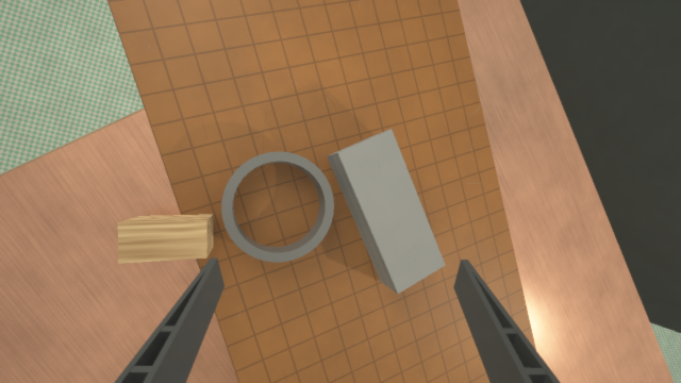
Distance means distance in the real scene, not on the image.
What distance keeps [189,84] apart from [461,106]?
0.868 ft

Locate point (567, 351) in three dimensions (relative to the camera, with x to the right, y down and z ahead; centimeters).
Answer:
(28.3, 19.9, 38.7)

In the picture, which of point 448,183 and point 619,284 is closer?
point 448,183

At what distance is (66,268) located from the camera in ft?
0.78

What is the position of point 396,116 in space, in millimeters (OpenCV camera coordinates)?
(56, -75, 311)

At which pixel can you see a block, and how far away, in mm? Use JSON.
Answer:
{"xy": [165, 237], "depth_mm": 216}

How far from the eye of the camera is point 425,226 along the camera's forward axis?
0.28m

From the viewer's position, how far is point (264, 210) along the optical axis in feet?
0.91

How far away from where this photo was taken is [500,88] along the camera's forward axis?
0.35 metres

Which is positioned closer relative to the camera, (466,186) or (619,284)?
(466,186)

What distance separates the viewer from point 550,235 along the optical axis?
0.37 metres

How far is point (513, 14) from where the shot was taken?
1.145 ft

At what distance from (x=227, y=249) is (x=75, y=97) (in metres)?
1.01

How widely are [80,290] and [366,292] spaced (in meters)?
0.24

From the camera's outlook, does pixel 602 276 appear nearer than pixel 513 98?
No

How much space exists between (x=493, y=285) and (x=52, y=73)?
1243mm

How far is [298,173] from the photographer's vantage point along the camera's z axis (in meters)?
0.28

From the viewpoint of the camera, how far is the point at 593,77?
21.73 inches
